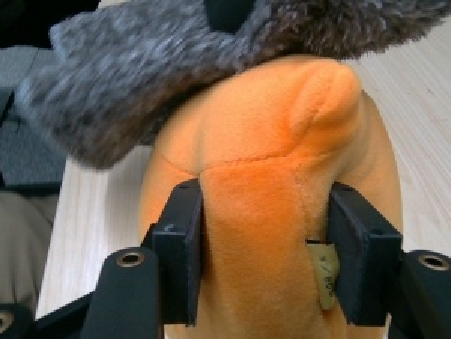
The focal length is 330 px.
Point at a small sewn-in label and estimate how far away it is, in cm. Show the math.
Location: (323, 274)
Edges: (320, 239), (335, 305)
Size in pixels = sqrt((335 - 320)^2 + (305 - 239)^2) = 68 px
Real size: about 1.8 cm
Distance = focal length * real size / size in pixels = 330 * 1.8 / 68 = 8.7 cm
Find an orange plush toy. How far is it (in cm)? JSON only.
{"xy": [272, 142], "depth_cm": 9.0}
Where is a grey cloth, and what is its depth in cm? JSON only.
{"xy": [212, 51], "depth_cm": 10.9}
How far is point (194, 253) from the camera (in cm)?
7.8
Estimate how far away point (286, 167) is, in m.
0.09
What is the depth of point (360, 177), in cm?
10.8
